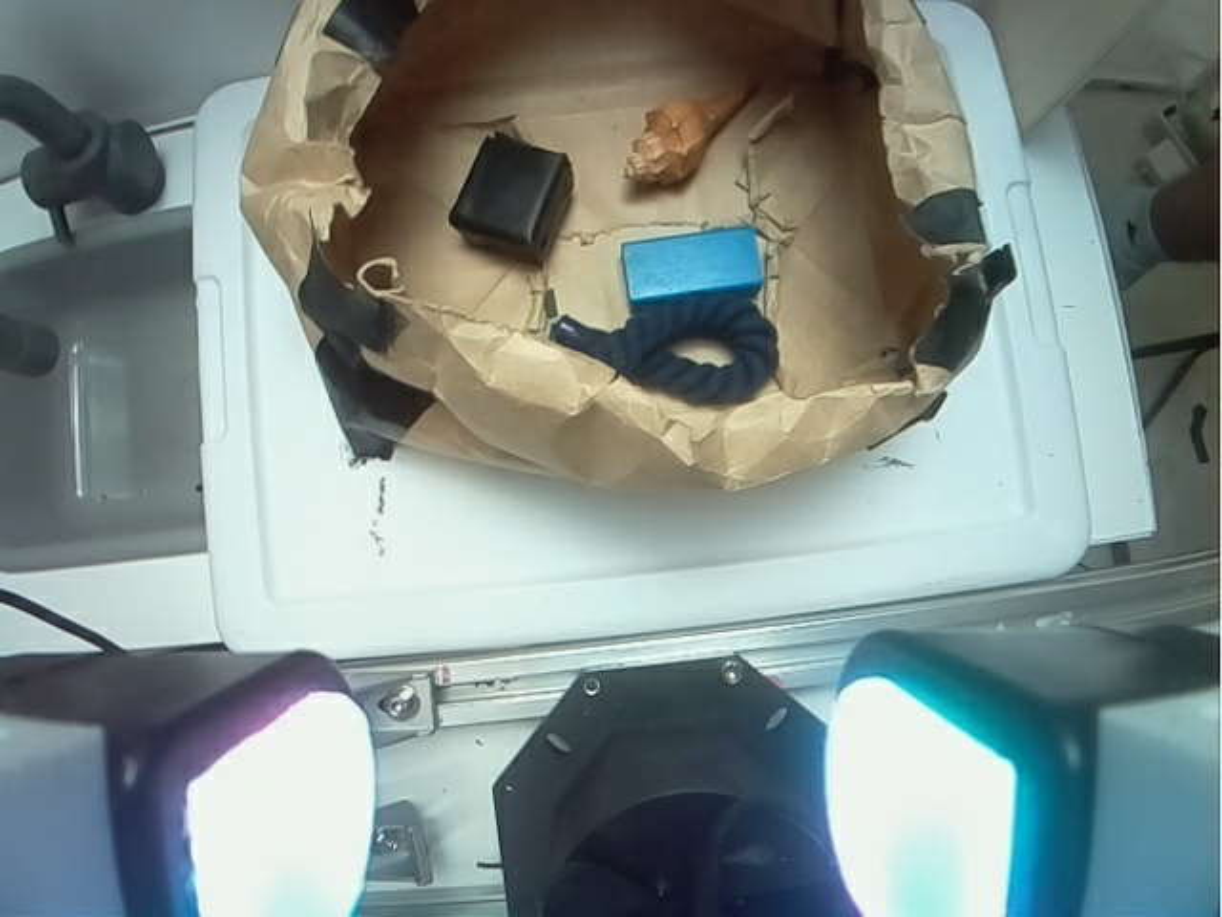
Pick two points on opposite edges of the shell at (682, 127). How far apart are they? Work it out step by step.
Physical size ≈ 2.8 cm
Endpoints: (657, 109), (706, 146)
Size in the image = √((706 − 657)² + (146 − 109)²) = 61 px
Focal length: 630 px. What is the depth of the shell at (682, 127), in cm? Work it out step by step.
Depth = focal length × physical size / size in the image = 630 × 2.8 / 61 = 28.9 cm
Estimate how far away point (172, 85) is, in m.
0.309
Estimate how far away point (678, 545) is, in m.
0.288
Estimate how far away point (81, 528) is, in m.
0.304
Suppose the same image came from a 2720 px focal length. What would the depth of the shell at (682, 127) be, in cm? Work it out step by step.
Depth = focal length × physical size / size in the image = 2720 × 2.8 / 61 = 124.9 cm
